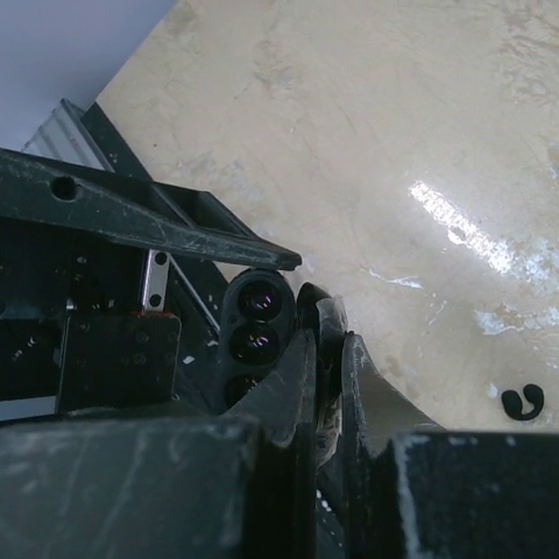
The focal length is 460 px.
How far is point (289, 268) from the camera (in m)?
0.16
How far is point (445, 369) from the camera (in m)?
0.33
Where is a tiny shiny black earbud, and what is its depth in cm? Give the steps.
Location: (531, 390)
Edge pixels: (503, 408), (544, 398)
Apparent size = sqrt((544 - 503)**2 + (408 - 398)**2) = 42 px
Actual size ~ 2.7 cm
Depth = focal length * actual size / apparent size = 460 * 2.7 / 42 = 29.6 cm
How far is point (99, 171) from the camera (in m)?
0.18
